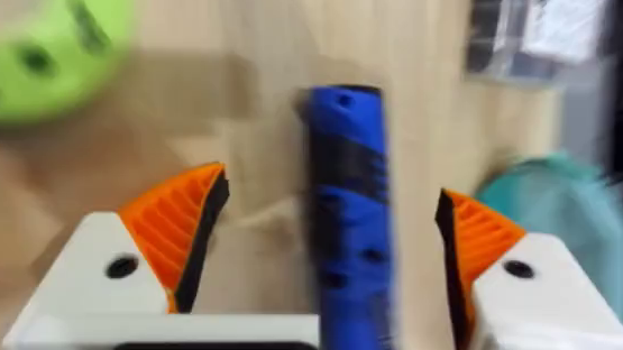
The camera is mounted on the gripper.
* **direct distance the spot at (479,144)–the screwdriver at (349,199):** 6.3 inches
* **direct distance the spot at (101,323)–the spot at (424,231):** 9.3 inches
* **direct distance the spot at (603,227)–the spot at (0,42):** 13.3 inches
